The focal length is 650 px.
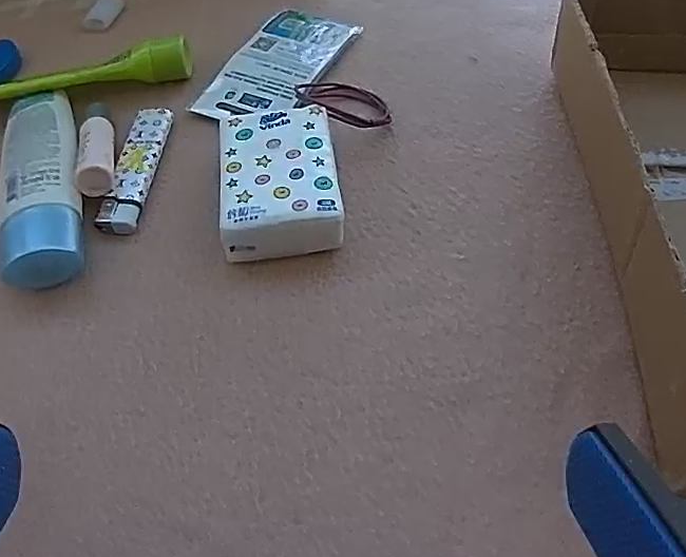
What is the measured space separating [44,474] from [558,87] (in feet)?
1.08

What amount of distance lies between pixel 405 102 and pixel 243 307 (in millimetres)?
150

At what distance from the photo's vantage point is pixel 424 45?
378 millimetres

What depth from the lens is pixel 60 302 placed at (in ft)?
0.96

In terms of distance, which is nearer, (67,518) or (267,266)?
(67,518)

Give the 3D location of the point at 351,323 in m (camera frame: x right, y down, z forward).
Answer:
(0.004, 0.019, 0.280)

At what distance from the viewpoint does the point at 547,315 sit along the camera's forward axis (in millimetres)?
276

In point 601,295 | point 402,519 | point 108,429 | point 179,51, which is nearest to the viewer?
point 402,519

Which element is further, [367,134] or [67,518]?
[367,134]

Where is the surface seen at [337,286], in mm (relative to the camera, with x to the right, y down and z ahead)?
(-3, 4, 291)

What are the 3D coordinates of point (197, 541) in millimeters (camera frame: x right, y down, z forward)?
(-54, 102, 232)

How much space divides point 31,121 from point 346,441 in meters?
0.25

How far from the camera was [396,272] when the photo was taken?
0.29 metres

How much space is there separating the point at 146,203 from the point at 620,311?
23.8cm

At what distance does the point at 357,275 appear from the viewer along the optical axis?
293 millimetres

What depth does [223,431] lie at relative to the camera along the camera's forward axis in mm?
257

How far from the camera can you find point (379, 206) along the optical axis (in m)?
0.31

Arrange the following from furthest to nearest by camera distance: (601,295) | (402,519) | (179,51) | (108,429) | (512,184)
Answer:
(179,51) > (512,184) > (601,295) > (108,429) > (402,519)

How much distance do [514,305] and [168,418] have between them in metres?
0.16

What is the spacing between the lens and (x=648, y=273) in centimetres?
23.9

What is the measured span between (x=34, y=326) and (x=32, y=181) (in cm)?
7.4

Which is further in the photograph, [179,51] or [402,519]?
[179,51]

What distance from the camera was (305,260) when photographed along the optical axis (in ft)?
0.98
